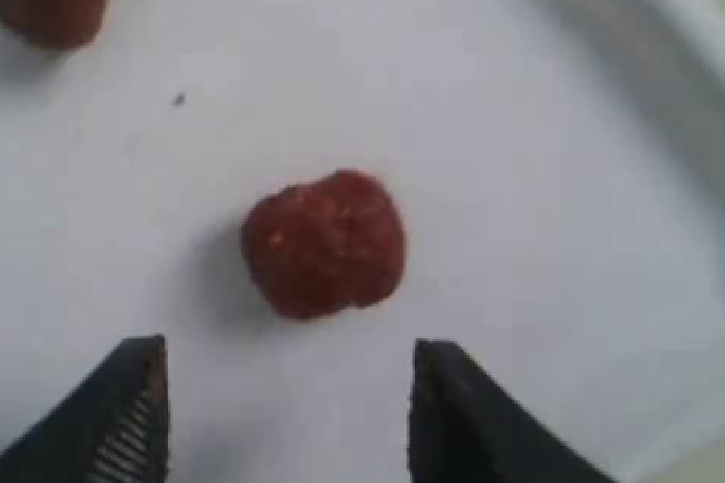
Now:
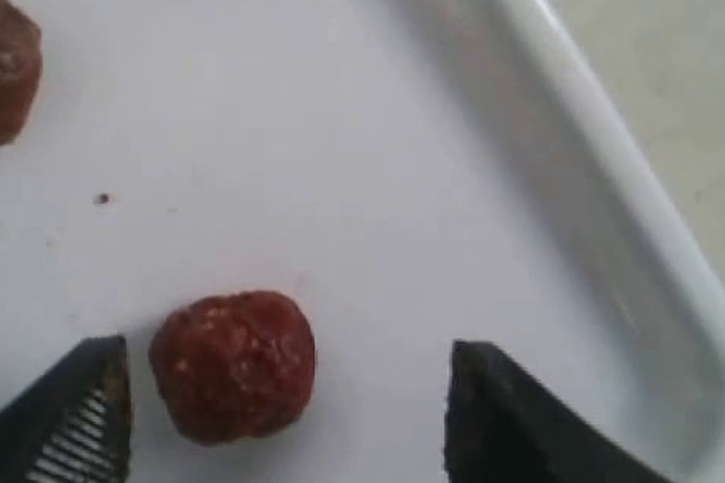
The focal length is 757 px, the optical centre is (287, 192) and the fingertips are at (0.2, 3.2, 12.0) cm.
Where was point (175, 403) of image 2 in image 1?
[268, 284]
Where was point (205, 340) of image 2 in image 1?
[297, 215]
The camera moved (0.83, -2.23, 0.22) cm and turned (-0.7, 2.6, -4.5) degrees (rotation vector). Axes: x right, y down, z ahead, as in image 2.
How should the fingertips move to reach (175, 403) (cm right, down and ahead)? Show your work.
Match in image 1: (268, 284)
Lens distortion: small
With the camera's turn undone = (268, 284) rotated by (0.7, -2.6, 4.5) degrees = (227, 272)
Disparity in y = 272 - 403 = -131 px
Pixels from centre = 272 - 192 = 80 px
Depth = (focal length * move down - pixels from centre * move ahead) / disparity = (757 * (-2.23) - 80 * 0.22) / (-131) = (-1688.11 - 17.6) / (-131) = -1705.71 / (-131) = 13.0 cm
Right of the camera = (x - centre x) * depth / focal length = (175 - 287) * 13.0 / 757 = -1.9 cm
Down from the camera = (y - centre y) * depth / focal length = (403 - 192) * 13.0 / 757 = 3.6 cm
Offset = (right, down, depth) - fingertips = (-1.9, 3.6, 13.0) - (0.2, 3.2, 12.0) = (-2.1, 0.4, 1.0) cm
Is that point where the fingertips would close? maybe
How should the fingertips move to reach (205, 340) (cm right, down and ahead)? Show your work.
Match in image 1: (297, 215)
Lens distortion: small
With the camera's turn undone = (297, 215) rotated by (0.7, -2.6, 4.5) degrees = (261, 205)
Disparity in y = 205 - 340 = -135 px
Pixels from centre = 205 - 192 = 13 px
Depth = (focal length * move down - pixels from centre * move ahead) / disparity = (757 * (-2.23) - 13 * 0.22) / (-135) = (-1688.11 - 2.86) / (-135) = -1690.97 / (-135) = 12.5 cm
Right of the camera = (x - centre x) * depth / focal length = (205 - 287) * 12.5 / 757 = -1.4 cm
Down from the camera = (y - centre y) * depth / focal length = (340 - 192) * 12.5 / 757 = 2.4 cm
Offset = (right, down, depth) - fingertips = (-1.4, 2.4, 12.5) - (0.2, 3.2, 12.0) = (-1.6, -0.8, 0.5) cm
Is that point where the fingertips would close? maybe
